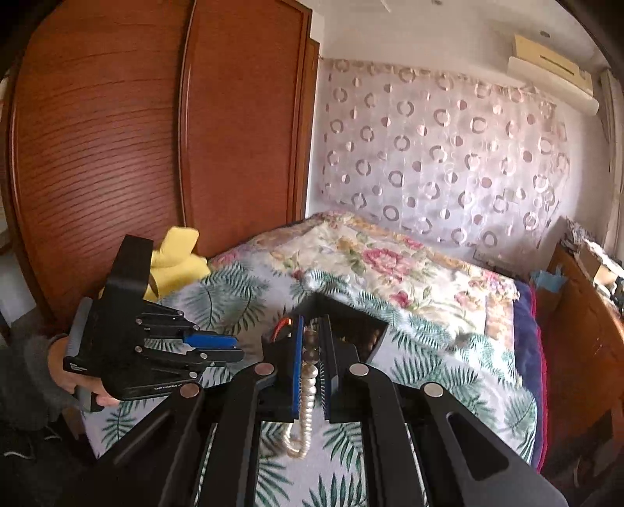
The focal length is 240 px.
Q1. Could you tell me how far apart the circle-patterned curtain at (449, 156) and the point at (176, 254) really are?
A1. 196.7 centimetres

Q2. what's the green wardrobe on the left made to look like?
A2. it's not green, it's reddish-brown wood

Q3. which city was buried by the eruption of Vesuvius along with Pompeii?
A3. Herculaneum was also buried by the eruption in 79 AD.

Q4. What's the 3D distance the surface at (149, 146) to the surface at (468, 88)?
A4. 214.0 centimetres

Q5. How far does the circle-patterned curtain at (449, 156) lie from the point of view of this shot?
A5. 157.1 centimetres

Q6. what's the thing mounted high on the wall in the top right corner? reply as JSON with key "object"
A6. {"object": "air conditioner"}

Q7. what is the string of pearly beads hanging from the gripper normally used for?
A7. It's normally worn as jewelry.

